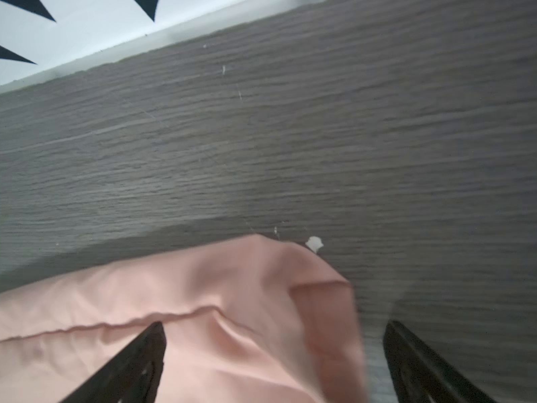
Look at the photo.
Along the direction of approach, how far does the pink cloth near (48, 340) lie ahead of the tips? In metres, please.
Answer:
0.030 metres
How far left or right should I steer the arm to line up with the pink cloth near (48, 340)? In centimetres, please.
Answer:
14.6 centimetres to the left
